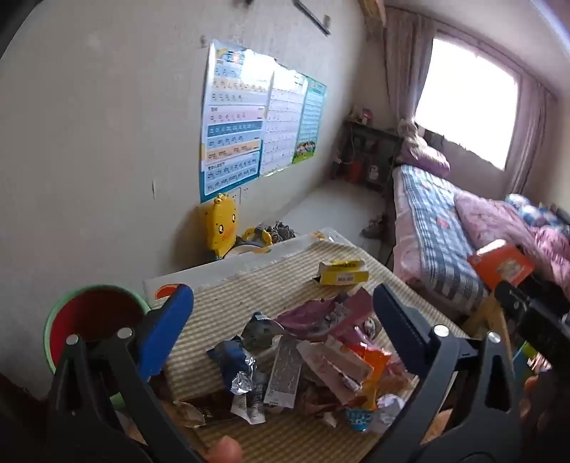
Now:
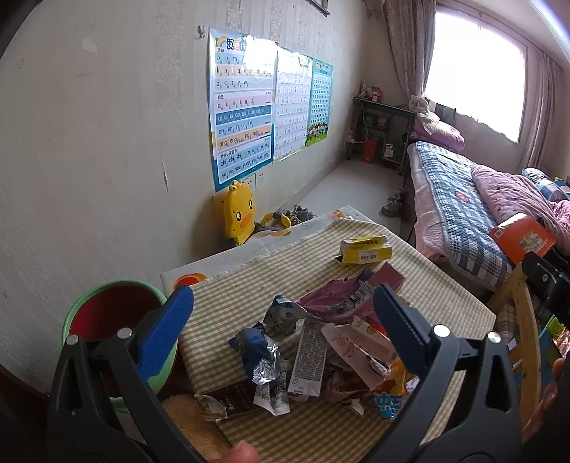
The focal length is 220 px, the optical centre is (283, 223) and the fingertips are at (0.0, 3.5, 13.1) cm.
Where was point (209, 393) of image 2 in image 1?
[188, 400]
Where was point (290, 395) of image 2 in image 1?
[266, 406]
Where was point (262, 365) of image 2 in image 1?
[239, 377]
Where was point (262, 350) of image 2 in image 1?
[240, 362]
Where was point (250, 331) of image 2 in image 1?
[229, 343]
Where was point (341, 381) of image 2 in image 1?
[314, 395]
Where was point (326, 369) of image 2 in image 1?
[300, 383]
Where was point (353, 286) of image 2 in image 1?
[329, 307]
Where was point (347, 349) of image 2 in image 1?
[320, 365]
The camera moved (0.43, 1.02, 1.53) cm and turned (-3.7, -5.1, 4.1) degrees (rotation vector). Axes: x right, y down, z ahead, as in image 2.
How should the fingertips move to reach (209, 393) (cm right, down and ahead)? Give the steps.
Same point in image 1: (188, 400)
Lens distortion: too large to triangulate
Depth by eye ≈ 20.9 cm
Right of the camera ≈ -9.6 cm
Down from the camera ≈ 22.0 cm
From the fingertips = (right, down, depth) - fingertips = (-9.6, 22.0, 20.9) - (0.0, 3.5, 13.1) = (-9.6, 18.5, 7.8) cm
If I closed now, would that point be between the fingertips? no
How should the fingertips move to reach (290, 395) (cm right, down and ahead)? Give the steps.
Same point in image 1: (266, 406)
Lens distortion: too large to triangulate
Depth by eye ≈ 20.3 cm
Right of the camera ≈ 0.8 cm
Down from the camera ≈ 20.4 cm
From the fingertips = (right, down, depth) - fingertips = (0.8, 20.4, 20.3) - (0.0, 3.5, 13.1) = (0.8, 16.9, 7.2) cm
If I closed now, would that point be between the fingertips? no
